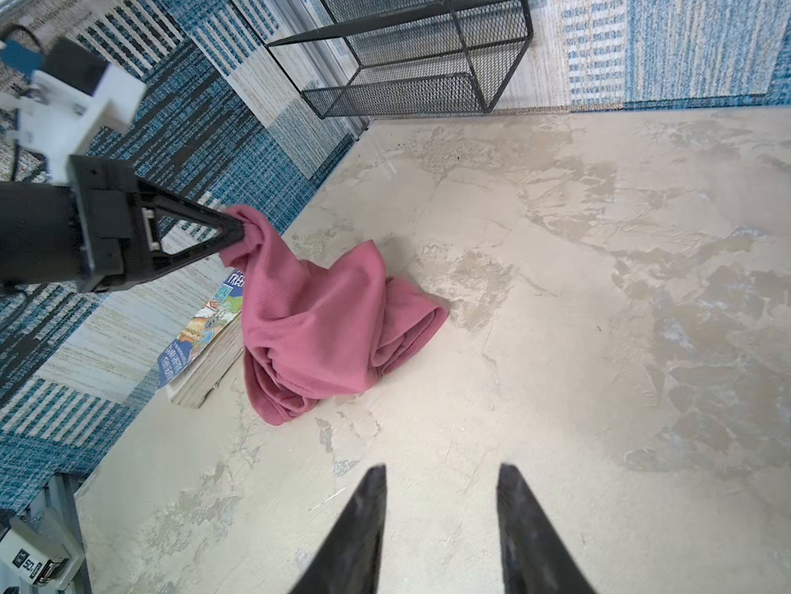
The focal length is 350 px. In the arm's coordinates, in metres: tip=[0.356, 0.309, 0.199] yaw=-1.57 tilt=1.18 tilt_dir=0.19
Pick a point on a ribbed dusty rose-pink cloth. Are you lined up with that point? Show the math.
Ribbed dusty rose-pink cloth: pixel (322, 317)
Spot straight below the gripper: (553, 545)
Error right in the image ≈ -0.149 m
Error up in the image ≈ 0.150 m
Image right, in the arm's axes = (cos(yaw), sin(yaw)) = (cos(-1.57), sin(-1.57)) = (0.001, -1.000)
Image up, in the arm's axes = (-sin(yaw), cos(yaw)) = (1.000, 0.001)
Move = error right × image right + error up × image up = -0.149 × (0.001, -1.000) + 0.150 × (1.000, 0.001) = (0.150, 0.149) m
Goal = tip + move = (0.356, 0.309) + (0.150, 0.149) = (0.506, 0.458) m
Length of the move = √(0.150² + 0.149²) = 0.211 m
Lined up (within 0.02 m)? 0.211 ≥ 0.02, so no
